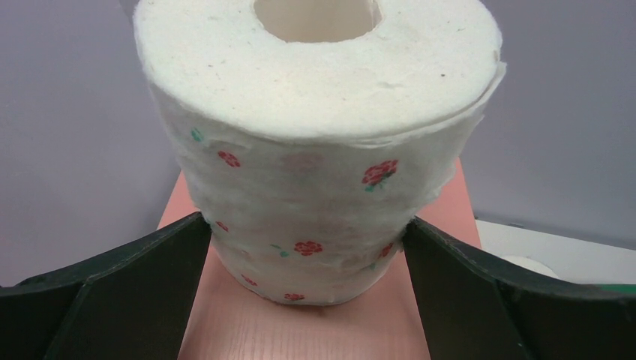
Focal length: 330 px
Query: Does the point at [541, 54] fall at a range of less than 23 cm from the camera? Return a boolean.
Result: false
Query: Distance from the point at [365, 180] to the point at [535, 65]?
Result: 40.8 cm
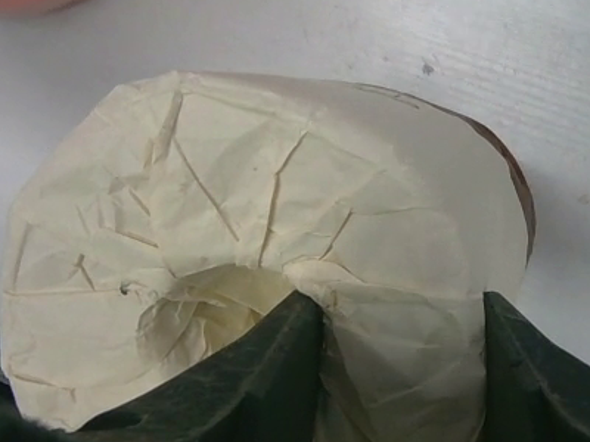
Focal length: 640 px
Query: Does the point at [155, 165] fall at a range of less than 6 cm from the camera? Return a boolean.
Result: false
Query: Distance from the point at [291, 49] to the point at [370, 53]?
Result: 4.0 cm
